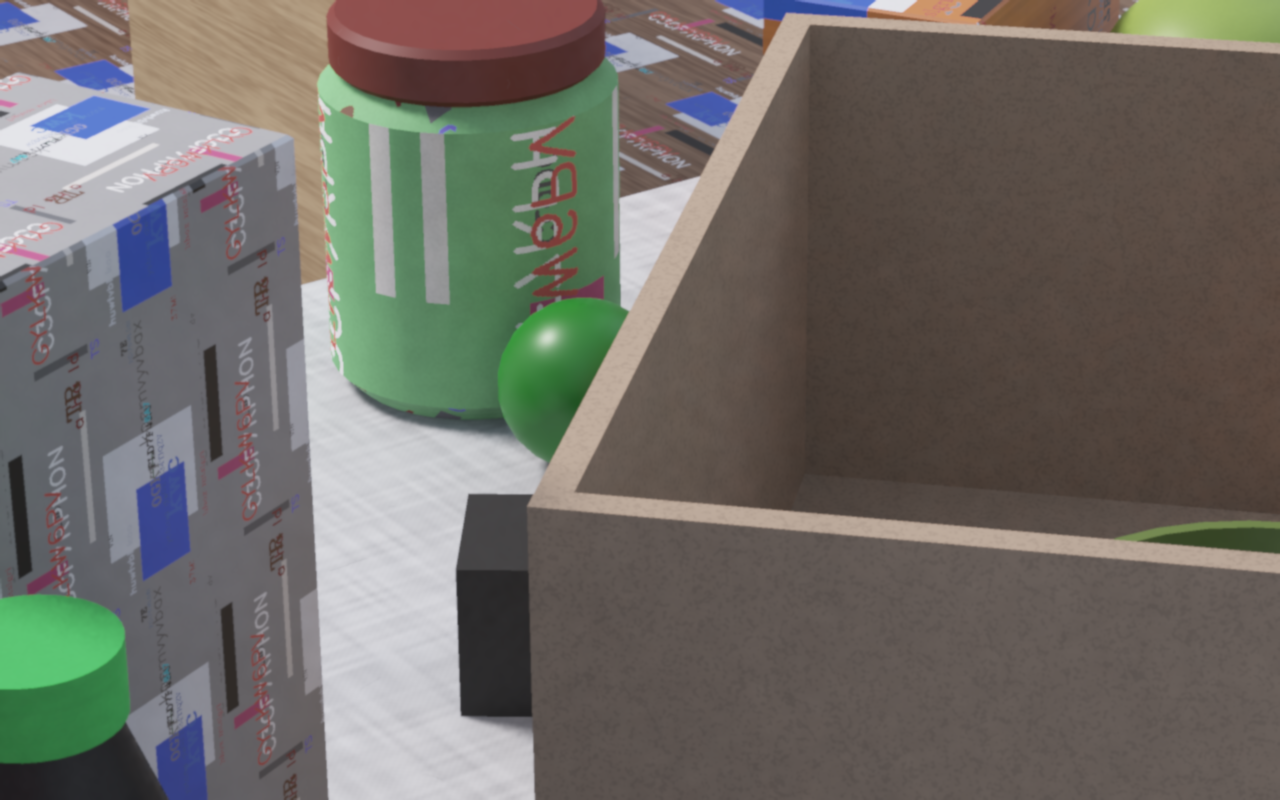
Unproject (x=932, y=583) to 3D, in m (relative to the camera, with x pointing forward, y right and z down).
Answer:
(0.621, 0.050, 0.031)

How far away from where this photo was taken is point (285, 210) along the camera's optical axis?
2.107ft

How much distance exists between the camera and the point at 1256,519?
87.9cm

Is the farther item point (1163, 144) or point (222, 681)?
point (1163, 144)

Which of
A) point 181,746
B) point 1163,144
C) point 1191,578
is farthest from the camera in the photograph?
point 1163,144

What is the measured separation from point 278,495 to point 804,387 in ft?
0.835

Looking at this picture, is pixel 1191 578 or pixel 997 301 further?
pixel 997 301

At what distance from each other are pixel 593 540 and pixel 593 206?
0.305 meters

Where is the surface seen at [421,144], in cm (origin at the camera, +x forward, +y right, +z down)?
(90.2, -5.4, -6.3)

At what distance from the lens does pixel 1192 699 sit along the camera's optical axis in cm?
62.0

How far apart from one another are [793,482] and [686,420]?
0.152 m

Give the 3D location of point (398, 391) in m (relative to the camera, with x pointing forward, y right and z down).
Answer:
(0.935, -0.062, -0.002)

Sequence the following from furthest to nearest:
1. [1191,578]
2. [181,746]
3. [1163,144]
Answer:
[1163,144]
[181,746]
[1191,578]

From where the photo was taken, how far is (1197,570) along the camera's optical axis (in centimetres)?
60.9

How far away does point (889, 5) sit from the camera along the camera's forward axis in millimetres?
984

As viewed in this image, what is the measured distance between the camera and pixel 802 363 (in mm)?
885

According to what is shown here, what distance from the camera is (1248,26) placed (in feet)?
3.296

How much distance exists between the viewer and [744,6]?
3553 millimetres

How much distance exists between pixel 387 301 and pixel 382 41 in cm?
6.8

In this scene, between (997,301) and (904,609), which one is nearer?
(904,609)

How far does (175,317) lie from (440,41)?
0.954 feet

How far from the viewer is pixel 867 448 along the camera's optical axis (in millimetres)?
897

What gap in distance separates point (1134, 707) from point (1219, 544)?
0.159 metres
